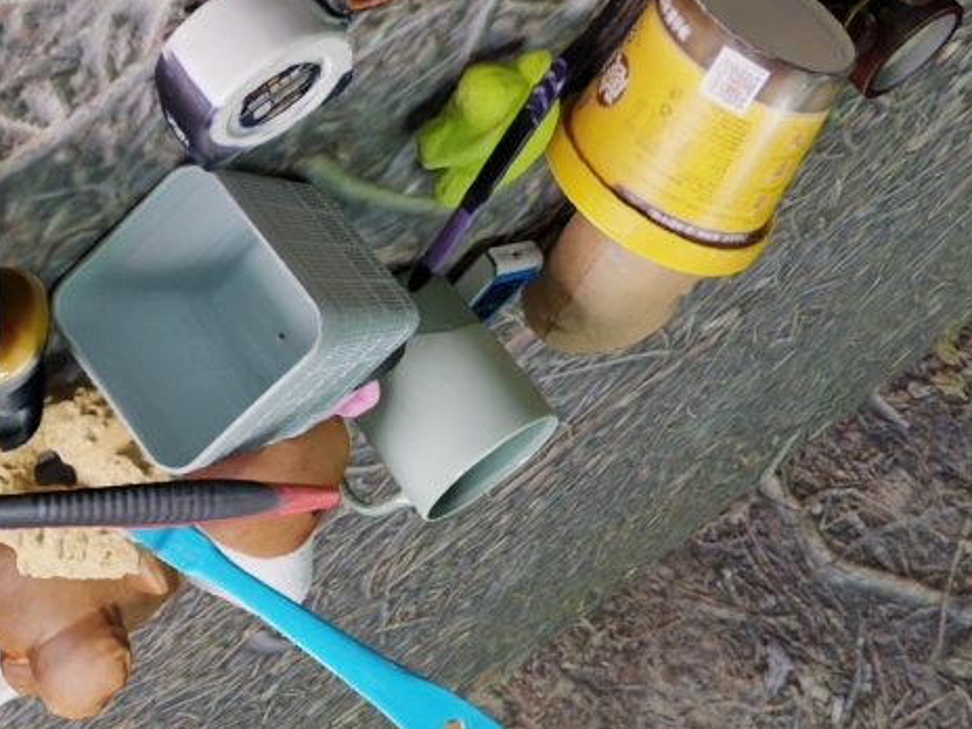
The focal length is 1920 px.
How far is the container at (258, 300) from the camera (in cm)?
76.0
